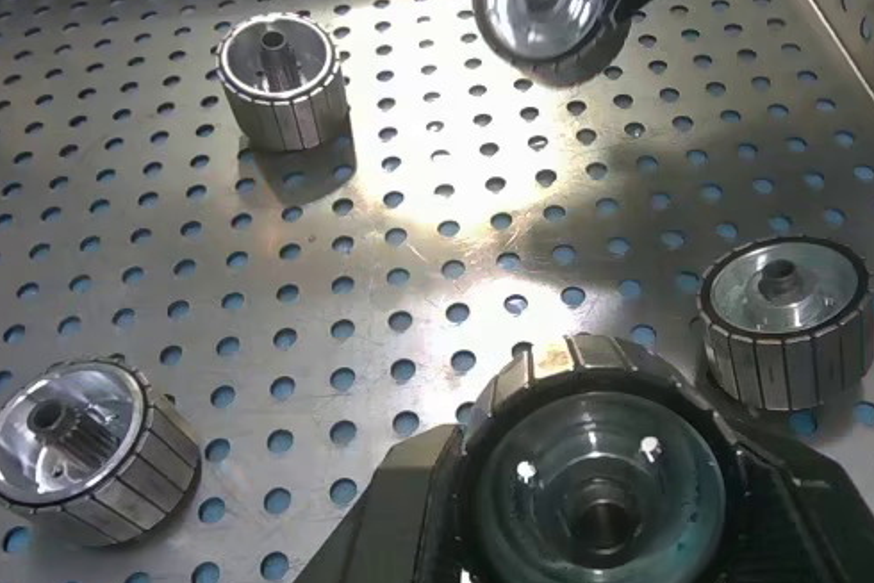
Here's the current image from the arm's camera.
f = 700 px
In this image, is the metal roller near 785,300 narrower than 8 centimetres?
yes
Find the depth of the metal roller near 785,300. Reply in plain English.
It's about 14.1 centimetres away.
